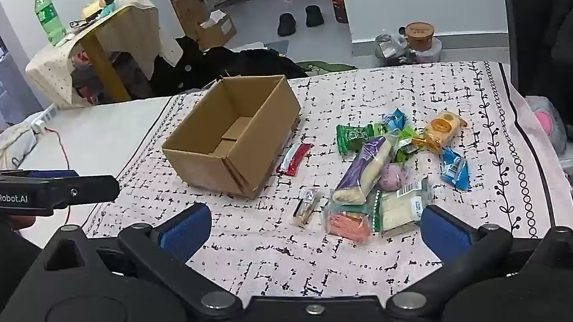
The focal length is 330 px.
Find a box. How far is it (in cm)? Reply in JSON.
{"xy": [239, 113], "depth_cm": 67.7}
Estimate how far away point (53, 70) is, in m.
0.813
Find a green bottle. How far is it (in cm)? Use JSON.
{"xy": [47, 18], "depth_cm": 86.0}
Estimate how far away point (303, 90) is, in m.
0.694
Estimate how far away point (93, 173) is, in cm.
67.6
